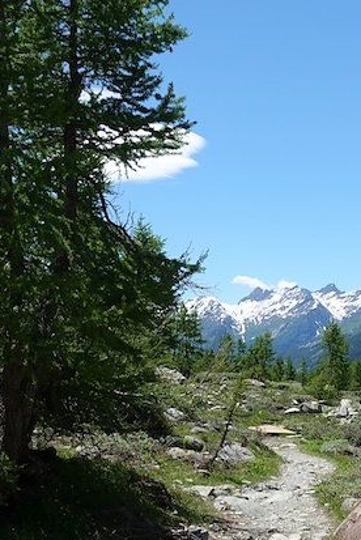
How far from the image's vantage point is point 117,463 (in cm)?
2082

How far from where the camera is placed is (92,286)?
14460 mm

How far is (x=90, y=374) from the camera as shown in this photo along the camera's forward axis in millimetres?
13522

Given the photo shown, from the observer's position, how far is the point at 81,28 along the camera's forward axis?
15.5 m

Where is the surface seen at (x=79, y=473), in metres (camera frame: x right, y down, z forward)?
(-2.41, 4.90, 17.81)

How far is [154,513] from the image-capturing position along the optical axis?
1915 cm

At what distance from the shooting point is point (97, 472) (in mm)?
18854

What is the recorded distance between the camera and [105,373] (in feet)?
44.5

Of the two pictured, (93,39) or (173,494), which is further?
(173,494)

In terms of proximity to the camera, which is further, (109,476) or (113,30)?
(109,476)

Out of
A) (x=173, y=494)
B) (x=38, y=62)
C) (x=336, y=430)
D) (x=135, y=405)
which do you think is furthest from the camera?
(x=336, y=430)

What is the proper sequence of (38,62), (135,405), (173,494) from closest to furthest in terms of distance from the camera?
1. (38,62)
2. (135,405)
3. (173,494)

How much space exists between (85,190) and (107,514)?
7483mm

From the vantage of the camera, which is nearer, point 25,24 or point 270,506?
point 25,24

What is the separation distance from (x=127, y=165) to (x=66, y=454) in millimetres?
8049

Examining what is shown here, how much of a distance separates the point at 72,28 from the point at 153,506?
12052 mm

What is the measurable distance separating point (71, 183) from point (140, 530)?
8318 millimetres

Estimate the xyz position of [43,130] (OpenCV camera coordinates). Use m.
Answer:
(-2.72, -2.80, 15.08)

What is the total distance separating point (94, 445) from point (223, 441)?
9728mm

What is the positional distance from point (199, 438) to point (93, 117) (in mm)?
19574

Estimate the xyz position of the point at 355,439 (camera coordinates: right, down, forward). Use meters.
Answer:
(9.14, 8.90, 38.00)

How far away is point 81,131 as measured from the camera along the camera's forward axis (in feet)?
51.5

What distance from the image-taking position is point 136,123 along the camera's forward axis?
15.8 m
